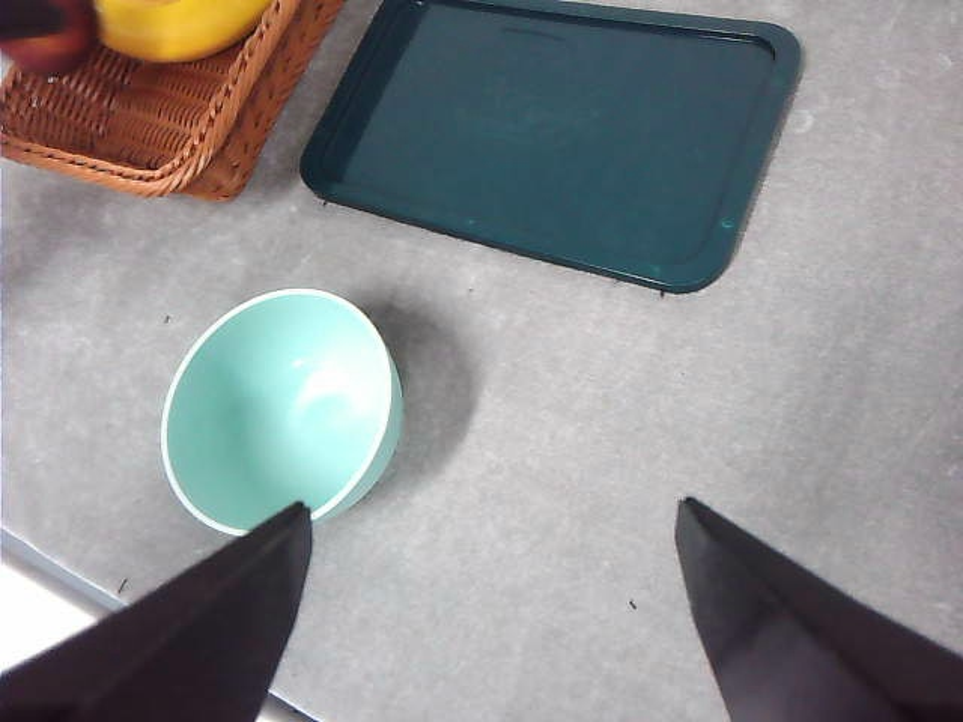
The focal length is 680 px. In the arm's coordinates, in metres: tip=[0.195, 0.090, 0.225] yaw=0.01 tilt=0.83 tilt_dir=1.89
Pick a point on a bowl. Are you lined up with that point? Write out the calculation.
Bowl: at (282, 411)
Going straight down, the gripper lands at: (635, 602)
Error right in the image ≈ -0.185 m
Error up in the image ≈ 0.101 m
Image right, in the arm's axes = (cos(yaw), sin(yaw)) = (cos(0.01), sin(0.01)) = (1.000, 0.010)
Image up, in the arm's axes = (-sin(yaw), cos(yaw)) = (-0.010, 1.000)
Move = error right × image right + error up × image up = -0.185 × (1.000, 0.010) + 0.101 × (-0.010, 1.000) = (-0.186, 0.099) m
Target = tip + move = (0.195, 0.090) + (-0.186, 0.099) = (0.009, 0.189) m
Length of the move = √((-0.186)² + 0.099²) = 0.211 m
Lined up (within 0.02 m)? 0.211 ≥ 0.02, so no
